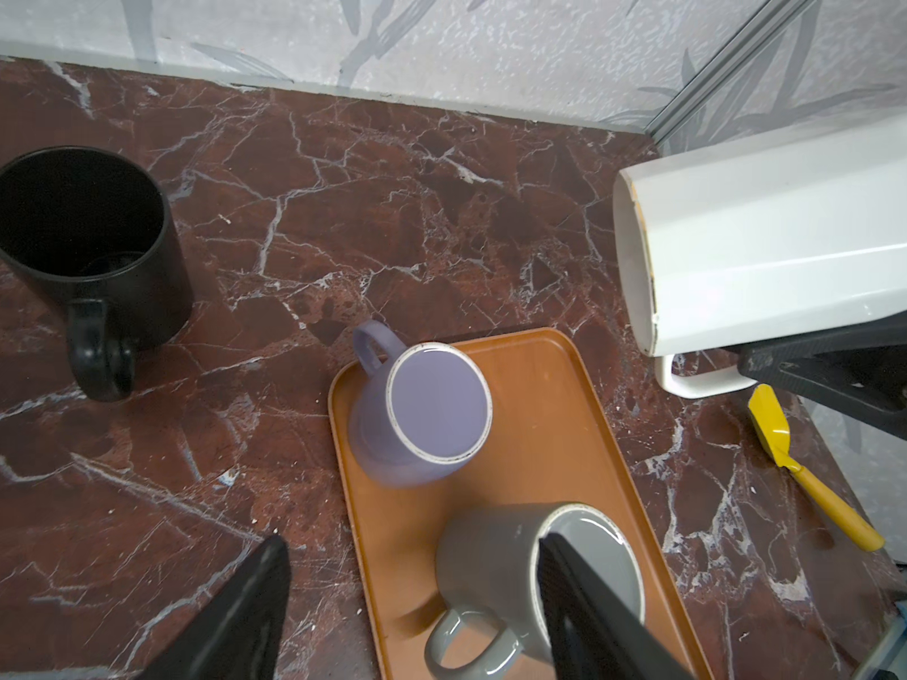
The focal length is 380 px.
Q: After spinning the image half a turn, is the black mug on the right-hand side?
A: yes
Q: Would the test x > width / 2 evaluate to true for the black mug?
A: no
